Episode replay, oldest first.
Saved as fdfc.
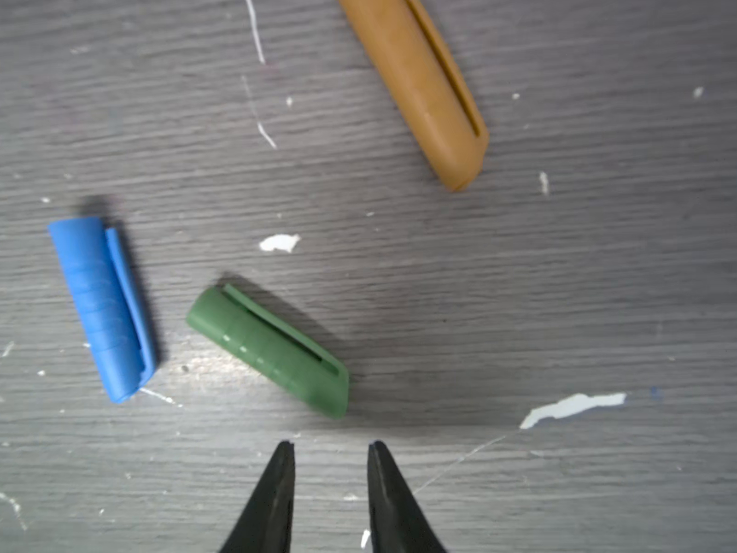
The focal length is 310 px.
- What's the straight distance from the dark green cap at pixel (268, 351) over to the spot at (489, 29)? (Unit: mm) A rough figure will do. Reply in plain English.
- The distance separating the dark green cap at pixel (268, 351) and the spot at (489, 29) is roughly 106 millimetres.
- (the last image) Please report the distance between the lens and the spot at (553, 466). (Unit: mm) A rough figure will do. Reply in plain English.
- The distance from the camera to the spot at (553, 466) comes out to 119 millimetres.
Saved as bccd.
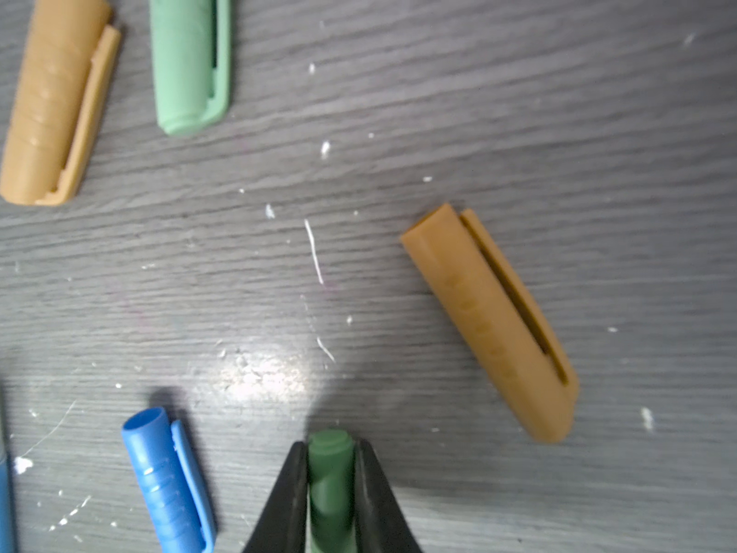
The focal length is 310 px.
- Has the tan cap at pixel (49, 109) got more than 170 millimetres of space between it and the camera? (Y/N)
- N
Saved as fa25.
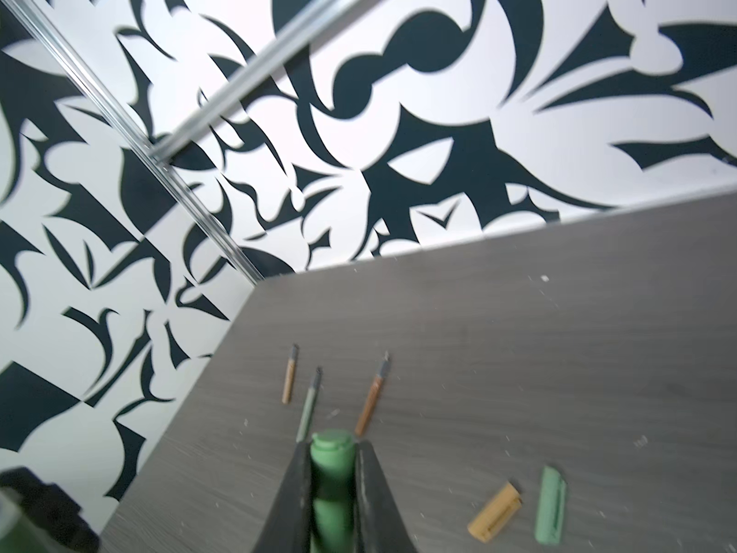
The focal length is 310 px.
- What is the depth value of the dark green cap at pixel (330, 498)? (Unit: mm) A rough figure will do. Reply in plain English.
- Relative to the camera, the dark green cap at pixel (330, 498) sits at a depth of 78 millimetres.
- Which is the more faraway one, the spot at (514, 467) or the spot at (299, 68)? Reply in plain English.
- Seen from the camera, of the spot at (514, 467) and the spot at (299, 68) the further one is the spot at (299, 68).
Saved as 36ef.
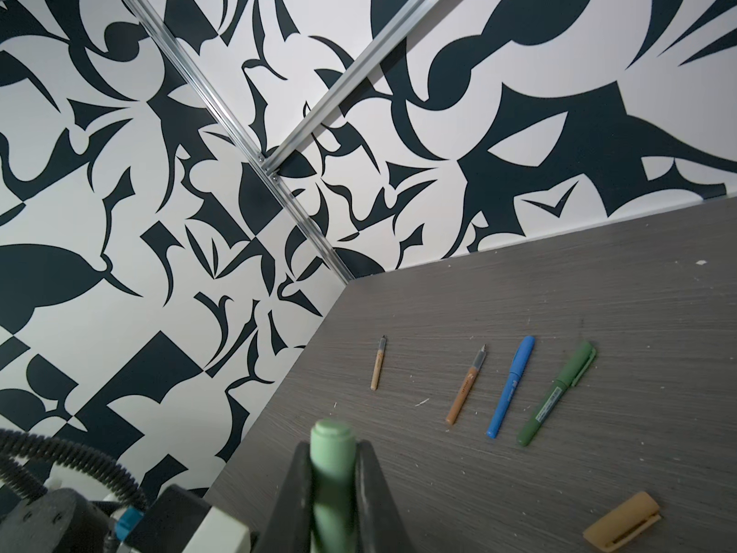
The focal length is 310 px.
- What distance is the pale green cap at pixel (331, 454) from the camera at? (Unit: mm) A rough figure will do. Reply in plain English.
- The camera sees the pale green cap at pixel (331, 454) at a depth of 81 millimetres.
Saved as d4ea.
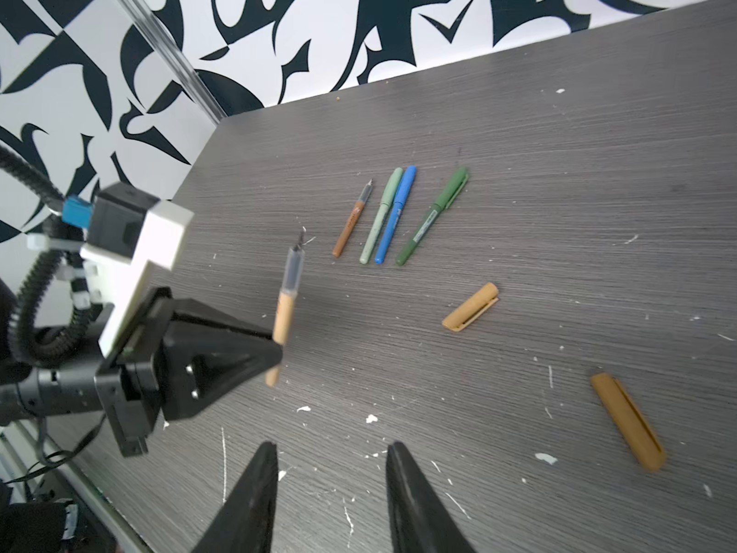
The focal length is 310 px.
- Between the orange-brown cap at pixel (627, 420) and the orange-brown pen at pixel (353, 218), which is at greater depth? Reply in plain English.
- Measured from the camera, the farther of the orange-brown cap at pixel (627, 420) and the orange-brown pen at pixel (353, 218) is the orange-brown pen.
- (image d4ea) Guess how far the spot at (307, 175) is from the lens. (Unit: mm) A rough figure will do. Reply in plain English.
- The camera sees the spot at (307, 175) at a depth of 516 millimetres.
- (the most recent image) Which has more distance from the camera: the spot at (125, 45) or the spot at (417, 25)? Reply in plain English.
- Out of the spot at (417, 25) and the spot at (125, 45), the one further from the camera is the spot at (125, 45).
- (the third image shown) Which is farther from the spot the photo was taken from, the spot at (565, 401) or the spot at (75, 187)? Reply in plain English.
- Of the spot at (565, 401) and the spot at (75, 187), the camera is farther from the spot at (75, 187).
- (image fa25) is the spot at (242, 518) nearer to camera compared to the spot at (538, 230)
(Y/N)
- Y
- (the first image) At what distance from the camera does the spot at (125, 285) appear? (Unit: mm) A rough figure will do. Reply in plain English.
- Measured from the camera, the spot at (125, 285) is 92 millimetres away.
